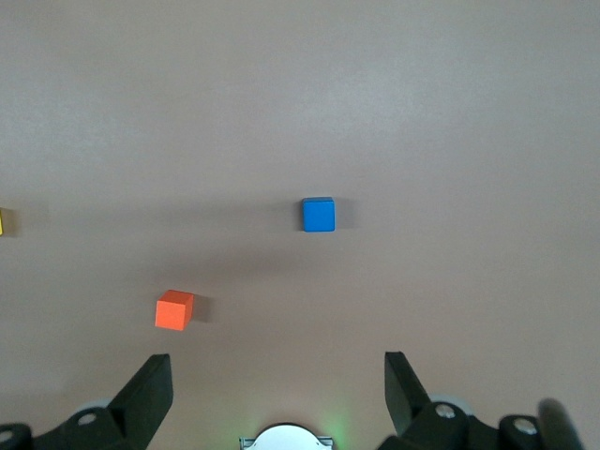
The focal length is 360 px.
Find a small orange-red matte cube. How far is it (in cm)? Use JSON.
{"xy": [175, 305], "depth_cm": 61.7}
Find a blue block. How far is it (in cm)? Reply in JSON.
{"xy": [317, 208], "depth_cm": 57.8}
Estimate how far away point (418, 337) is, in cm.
67.3
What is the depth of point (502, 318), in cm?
66.2
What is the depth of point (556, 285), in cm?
64.7
